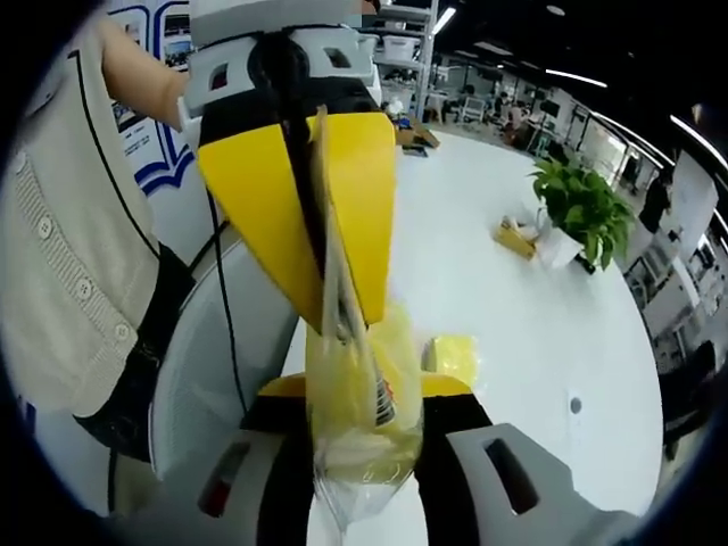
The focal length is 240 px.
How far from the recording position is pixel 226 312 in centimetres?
31.9

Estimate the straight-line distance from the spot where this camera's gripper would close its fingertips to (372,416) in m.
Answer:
0.07

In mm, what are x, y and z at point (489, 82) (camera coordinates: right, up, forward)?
(2720, 4091, 3510)

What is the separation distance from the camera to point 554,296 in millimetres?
500

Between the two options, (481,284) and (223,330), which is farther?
(481,284)

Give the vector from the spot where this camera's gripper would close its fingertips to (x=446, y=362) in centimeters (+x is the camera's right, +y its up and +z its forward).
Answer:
(11.9, -9.4, 22.2)

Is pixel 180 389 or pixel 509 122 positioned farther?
pixel 509 122

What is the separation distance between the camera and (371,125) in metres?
0.06

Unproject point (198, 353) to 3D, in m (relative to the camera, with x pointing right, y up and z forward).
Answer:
(-0.243, -0.122, 0.273)

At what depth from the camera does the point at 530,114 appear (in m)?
3.47

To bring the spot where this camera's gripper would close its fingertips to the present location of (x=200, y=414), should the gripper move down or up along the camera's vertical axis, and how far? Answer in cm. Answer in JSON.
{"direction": "down", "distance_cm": 15.4}

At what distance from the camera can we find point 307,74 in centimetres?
6.0

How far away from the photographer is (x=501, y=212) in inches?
29.48

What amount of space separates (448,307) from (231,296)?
410mm

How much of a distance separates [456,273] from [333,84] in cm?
53.1

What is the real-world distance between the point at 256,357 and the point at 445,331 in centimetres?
35.5

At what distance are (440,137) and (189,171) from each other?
1.70 m

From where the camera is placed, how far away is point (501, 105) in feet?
12.27

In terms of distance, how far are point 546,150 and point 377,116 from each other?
6144 mm

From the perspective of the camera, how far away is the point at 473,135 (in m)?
4.09

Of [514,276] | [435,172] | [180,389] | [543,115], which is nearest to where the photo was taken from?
[180,389]

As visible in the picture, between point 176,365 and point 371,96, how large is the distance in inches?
13.92

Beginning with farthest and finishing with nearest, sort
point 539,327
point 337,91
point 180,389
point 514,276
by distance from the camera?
point 514,276 > point 539,327 > point 180,389 > point 337,91

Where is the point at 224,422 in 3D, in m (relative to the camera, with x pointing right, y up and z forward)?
(-0.220, -0.240, 0.271)

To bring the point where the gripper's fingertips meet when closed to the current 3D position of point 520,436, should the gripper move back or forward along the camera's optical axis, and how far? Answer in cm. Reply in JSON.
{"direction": "back", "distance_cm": 8.1}

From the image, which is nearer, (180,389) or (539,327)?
(180,389)

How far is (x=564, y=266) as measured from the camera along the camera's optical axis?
1.898 feet
